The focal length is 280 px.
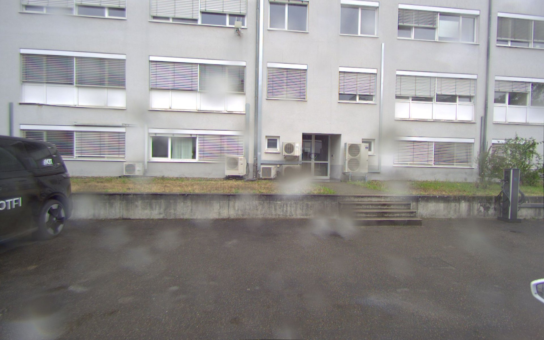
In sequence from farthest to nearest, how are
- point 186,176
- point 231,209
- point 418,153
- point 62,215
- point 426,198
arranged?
point 418,153
point 186,176
point 426,198
point 231,209
point 62,215

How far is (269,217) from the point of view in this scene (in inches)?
300

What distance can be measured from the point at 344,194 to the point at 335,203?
0.36 metres

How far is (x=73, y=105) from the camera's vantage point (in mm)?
12067

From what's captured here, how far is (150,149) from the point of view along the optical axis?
12.6 meters

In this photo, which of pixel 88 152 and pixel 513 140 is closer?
pixel 88 152

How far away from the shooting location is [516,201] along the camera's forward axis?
8.39m

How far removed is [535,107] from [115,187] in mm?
19683

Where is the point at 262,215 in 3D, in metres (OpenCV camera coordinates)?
(-0.33, 1.14, 7.60)

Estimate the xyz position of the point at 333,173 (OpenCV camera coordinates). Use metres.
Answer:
(3.05, 0.07, 14.31)

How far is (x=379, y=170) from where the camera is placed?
44.9 ft

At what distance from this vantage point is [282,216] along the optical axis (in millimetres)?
7633

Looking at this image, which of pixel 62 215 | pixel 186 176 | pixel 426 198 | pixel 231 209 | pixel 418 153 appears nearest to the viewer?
pixel 62 215

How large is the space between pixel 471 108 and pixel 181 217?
48.9ft

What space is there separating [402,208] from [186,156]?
9.33 m

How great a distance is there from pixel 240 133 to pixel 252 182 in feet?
11.6

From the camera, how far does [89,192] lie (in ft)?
23.3

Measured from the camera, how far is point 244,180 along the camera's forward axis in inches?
426

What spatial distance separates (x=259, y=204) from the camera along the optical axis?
7.58 meters

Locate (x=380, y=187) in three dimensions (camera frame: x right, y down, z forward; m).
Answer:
(3.60, 0.50, 9.41)

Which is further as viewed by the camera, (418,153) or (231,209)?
(418,153)

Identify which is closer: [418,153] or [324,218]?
[324,218]

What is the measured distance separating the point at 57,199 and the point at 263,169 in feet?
26.4
